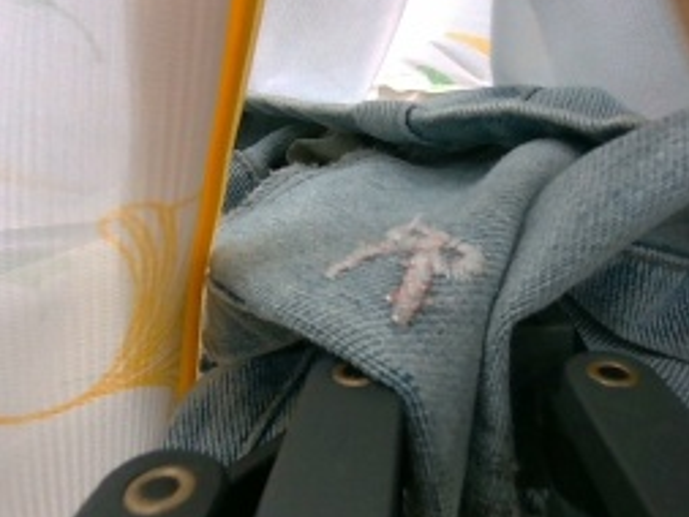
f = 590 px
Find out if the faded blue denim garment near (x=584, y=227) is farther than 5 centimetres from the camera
yep

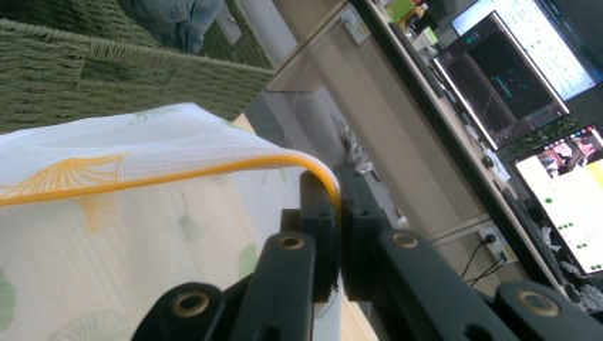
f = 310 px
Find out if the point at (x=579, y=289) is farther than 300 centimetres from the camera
nope

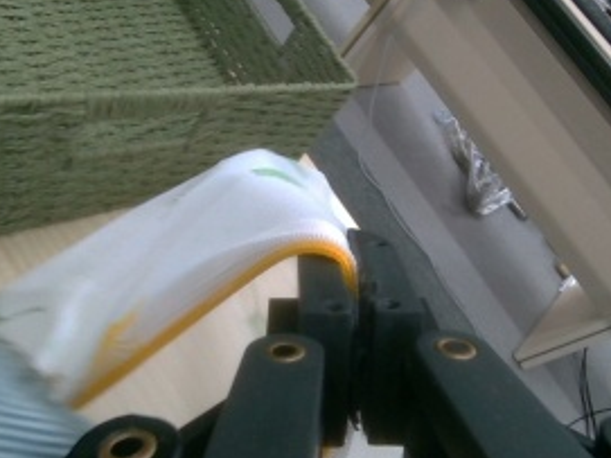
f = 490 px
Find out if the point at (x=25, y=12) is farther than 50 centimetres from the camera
nope

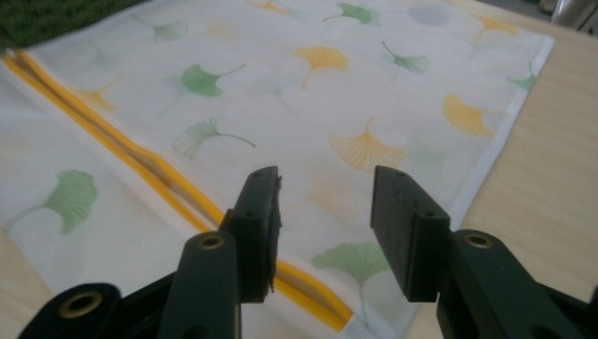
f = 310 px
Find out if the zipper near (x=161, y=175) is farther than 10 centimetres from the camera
yep

